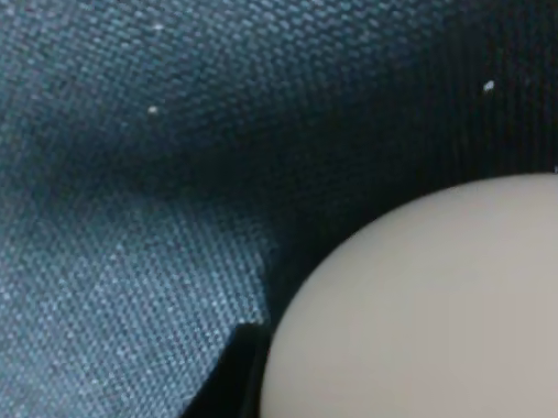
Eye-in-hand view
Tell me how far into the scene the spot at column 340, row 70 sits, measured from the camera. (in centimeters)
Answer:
10.4 cm
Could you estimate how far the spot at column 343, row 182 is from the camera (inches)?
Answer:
4.5 in
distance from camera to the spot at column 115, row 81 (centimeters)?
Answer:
10.5 cm
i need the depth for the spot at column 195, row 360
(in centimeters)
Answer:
13.7 cm
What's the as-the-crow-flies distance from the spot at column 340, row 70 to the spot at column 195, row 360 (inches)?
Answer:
2.7 in
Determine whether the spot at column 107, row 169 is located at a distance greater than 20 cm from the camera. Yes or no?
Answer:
no
